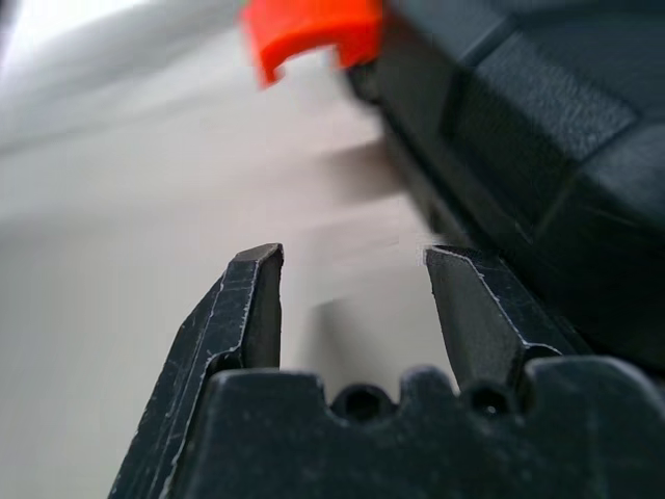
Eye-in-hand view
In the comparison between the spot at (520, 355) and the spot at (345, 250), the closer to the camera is the spot at (520, 355).
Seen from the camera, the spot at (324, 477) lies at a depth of 5 cm.
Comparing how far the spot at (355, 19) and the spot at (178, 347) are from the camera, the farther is the spot at (355, 19).
